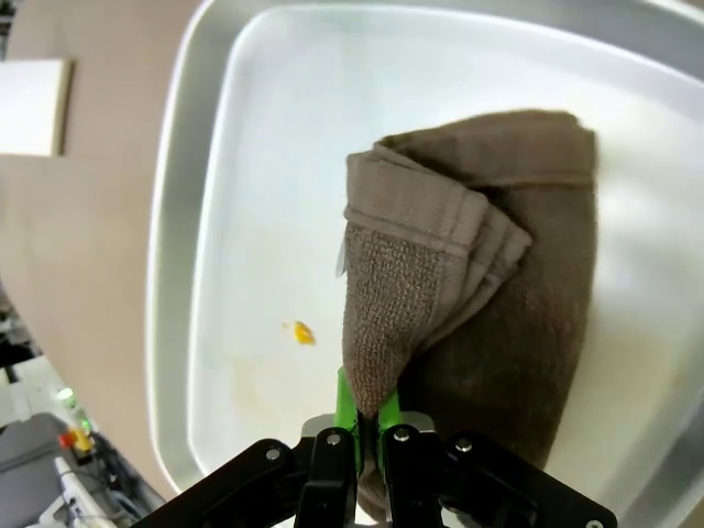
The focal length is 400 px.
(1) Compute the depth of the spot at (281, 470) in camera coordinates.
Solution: It's about 9.0 cm away.
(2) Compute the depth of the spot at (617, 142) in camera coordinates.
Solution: It's about 11.7 cm away.
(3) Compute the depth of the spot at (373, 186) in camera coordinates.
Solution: It's about 12.5 cm away.
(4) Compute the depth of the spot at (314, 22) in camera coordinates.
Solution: It's about 16.8 cm away.
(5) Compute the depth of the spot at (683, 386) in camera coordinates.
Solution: It's about 11.3 cm away.
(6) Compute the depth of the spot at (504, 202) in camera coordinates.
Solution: It's about 12.4 cm away.
